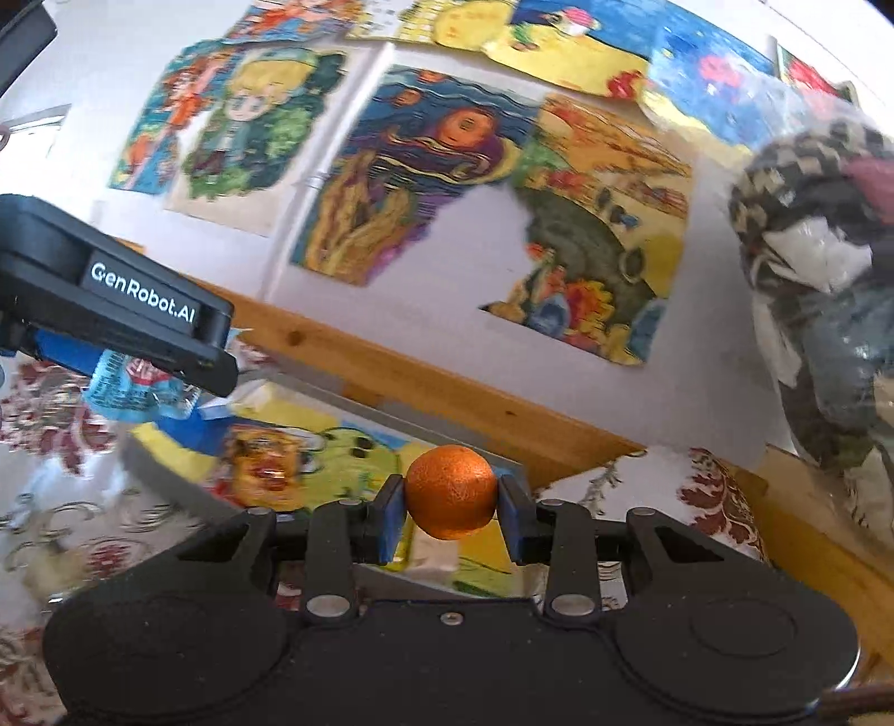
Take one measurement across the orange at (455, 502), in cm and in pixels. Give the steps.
Actual size ≈ 3.0 cm
Opposite edges: (431, 450), (470, 533)
Size in pixels = √((470 − 431)² + (533 − 450)²) = 92 px
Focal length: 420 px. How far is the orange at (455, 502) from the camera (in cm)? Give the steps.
Depth = focal length × actual size ÷ size in pixels = 420 × 3.0 ÷ 92 = 13.7 cm
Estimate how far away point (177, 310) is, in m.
0.09
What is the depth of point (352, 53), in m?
0.53
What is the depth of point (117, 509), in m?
0.26
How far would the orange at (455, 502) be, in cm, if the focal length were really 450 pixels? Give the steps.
Depth = focal length × actual size ÷ size in pixels = 450 × 3.0 ÷ 92 = 14.7 cm
